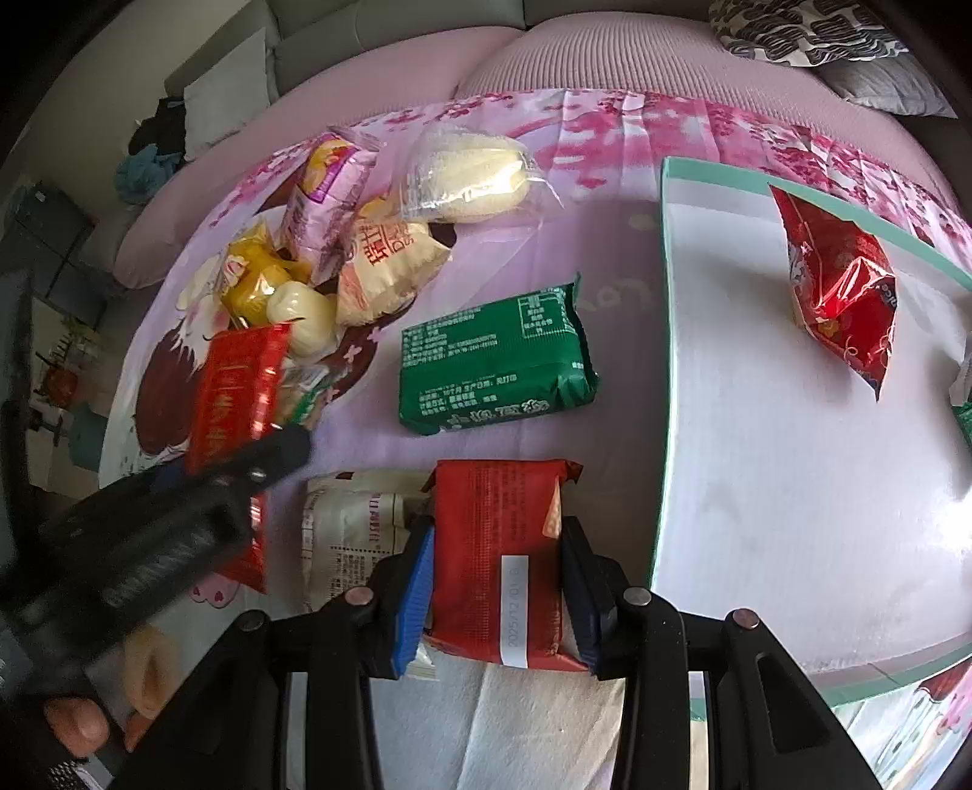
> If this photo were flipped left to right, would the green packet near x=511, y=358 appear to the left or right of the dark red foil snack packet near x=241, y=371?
Left
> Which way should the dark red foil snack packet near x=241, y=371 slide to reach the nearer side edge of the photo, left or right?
Left
